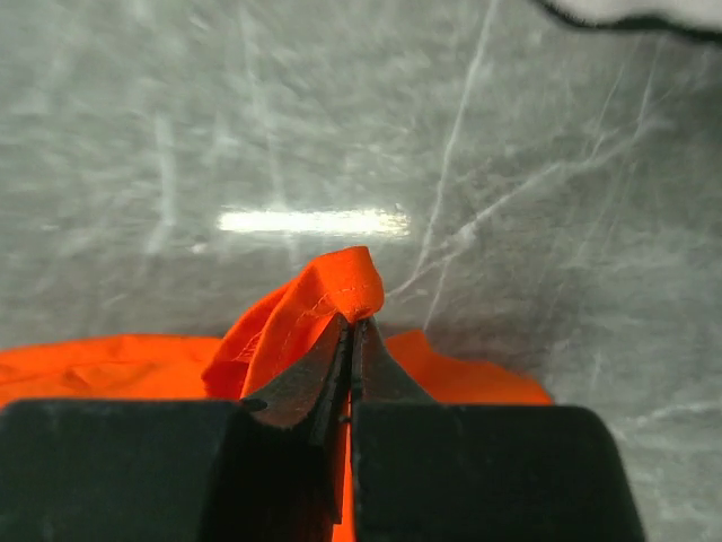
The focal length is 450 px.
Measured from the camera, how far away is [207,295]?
393mm

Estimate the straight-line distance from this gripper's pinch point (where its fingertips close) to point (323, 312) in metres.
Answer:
0.014

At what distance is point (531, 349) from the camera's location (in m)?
0.320

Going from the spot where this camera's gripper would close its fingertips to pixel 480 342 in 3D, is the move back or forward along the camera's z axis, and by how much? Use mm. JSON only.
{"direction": "forward", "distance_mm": 181}

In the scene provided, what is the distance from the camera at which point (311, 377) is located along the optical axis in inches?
3.54

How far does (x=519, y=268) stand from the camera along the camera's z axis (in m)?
0.319

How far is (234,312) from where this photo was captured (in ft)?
1.267

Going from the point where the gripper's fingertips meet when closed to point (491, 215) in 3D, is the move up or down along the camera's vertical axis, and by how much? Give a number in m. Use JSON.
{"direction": "up", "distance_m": 0.057}

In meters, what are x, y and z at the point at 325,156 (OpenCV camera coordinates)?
(-0.035, -0.090, 0.355)

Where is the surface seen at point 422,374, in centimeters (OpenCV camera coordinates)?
(3.8, 7.5, 31.6)

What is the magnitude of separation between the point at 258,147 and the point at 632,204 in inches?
11.24

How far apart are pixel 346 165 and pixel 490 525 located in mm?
337

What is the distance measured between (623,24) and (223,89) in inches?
12.00

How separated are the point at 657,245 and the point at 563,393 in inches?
4.71

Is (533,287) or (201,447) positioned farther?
(533,287)

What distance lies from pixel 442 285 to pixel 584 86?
168 mm

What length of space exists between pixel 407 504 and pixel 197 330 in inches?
15.84

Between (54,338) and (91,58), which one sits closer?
(91,58)

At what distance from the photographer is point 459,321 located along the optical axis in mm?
333

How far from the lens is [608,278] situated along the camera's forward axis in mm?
303

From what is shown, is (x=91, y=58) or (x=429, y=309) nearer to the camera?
(x=429, y=309)

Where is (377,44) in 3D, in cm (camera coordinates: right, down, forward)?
(0.6, -17.1, 33.7)

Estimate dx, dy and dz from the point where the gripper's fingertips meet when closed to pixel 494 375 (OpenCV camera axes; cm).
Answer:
(9.6, 5.9, 17.0)

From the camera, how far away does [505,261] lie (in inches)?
12.65

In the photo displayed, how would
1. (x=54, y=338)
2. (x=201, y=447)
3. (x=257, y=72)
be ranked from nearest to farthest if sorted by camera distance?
1. (x=201, y=447)
2. (x=257, y=72)
3. (x=54, y=338)

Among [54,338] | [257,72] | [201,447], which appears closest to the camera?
[201,447]

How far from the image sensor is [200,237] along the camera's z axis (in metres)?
0.391
